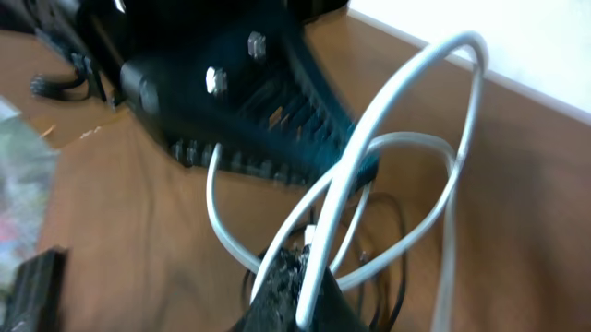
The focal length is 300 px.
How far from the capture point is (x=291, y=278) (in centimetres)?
7.5

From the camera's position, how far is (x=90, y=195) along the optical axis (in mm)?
557

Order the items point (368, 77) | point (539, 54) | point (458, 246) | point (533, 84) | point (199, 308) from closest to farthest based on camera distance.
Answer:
point (458, 246) → point (199, 308) → point (539, 54) → point (533, 84) → point (368, 77)

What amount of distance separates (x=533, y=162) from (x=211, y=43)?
417mm

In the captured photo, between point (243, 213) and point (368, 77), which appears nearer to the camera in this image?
point (243, 213)

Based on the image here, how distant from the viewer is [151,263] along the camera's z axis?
41.6 cm

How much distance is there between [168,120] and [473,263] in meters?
0.333

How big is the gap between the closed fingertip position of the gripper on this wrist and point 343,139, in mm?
49

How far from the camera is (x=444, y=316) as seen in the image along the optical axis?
0.928 feet

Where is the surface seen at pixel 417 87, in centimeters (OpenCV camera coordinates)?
(21.4, -13.3, 51.2)

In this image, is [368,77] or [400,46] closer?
[368,77]

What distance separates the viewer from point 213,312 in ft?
1.136

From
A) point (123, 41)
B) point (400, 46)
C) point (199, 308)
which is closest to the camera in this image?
point (123, 41)

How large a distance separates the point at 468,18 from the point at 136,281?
0.631 meters

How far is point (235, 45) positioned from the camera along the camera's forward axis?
0.333 feet

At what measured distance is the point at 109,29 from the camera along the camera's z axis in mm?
84

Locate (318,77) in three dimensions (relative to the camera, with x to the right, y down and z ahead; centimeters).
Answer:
(0.9, -3.2, 11.0)

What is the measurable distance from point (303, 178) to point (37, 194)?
94.0 cm

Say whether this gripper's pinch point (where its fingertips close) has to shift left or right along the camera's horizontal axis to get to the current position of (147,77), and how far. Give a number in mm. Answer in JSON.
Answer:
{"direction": "left", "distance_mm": 43}

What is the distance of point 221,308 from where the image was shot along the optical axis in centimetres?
34.6

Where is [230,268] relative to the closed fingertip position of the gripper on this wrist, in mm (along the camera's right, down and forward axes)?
(-79, 97, 283)

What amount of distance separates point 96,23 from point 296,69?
0.202 ft

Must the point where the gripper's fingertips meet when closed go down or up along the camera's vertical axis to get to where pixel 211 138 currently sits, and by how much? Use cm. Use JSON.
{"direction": "up", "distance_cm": 4.3}

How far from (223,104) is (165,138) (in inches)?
1.18

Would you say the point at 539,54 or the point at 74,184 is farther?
the point at 74,184

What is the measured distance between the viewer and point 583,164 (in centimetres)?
34.5

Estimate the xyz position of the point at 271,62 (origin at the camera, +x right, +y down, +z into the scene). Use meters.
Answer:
(-0.008, -0.037, 0.108)
